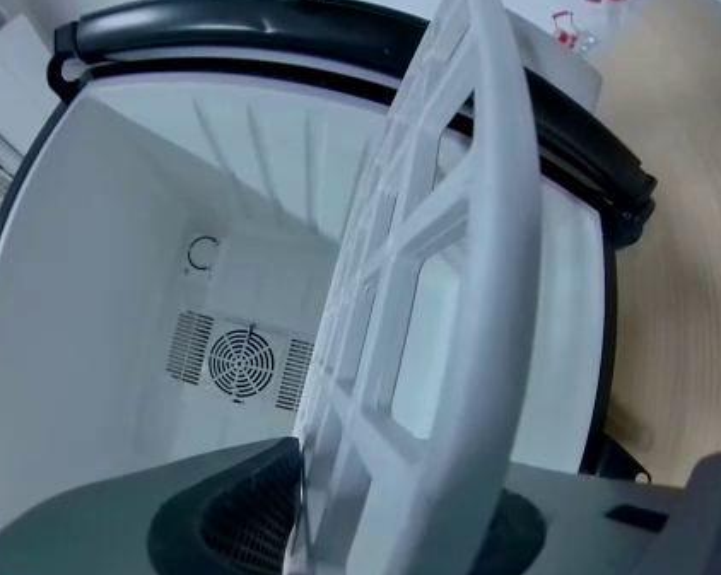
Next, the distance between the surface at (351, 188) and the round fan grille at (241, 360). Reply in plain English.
The estimated distance from the round fan grille at (241, 360) to the surface at (351, 188) is 226mm.
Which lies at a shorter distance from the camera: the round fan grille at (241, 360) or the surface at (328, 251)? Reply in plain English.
In this photo, of the round fan grille at (241, 360) and the surface at (328, 251), the one closer to the camera is the round fan grille at (241, 360).
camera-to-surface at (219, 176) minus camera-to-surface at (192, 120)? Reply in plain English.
Relative to the camera, the surface at (219, 176) is deeper than the surface at (192, 120) by 67mm.
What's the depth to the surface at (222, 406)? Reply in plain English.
Relative to the camera, the surface at (222, 406) sits at a depth of 267mm.
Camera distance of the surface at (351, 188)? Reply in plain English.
The distance from the camera to the surface at (351, 188) is 208mm.
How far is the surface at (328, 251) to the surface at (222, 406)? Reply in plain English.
The real-world distance between the surface at (328, 251) and the surface at (222, 406) is approximately 235mm.
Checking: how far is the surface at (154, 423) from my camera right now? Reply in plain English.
Seen from the camera, the surface at (154, 423) lies at a depth of 244mm.
